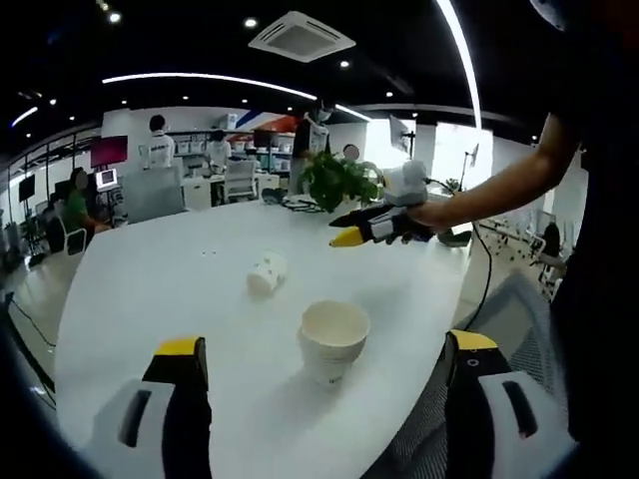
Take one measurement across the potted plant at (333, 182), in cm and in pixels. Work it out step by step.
Actual span ≈ 27.2 cm
Edges: (311, 196), (365, 164)
Apparent span = √((365 - 311)² + (196 - 164)²) = 63 px
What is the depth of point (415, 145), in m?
5.21
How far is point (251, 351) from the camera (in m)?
0.27
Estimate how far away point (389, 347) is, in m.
0.30
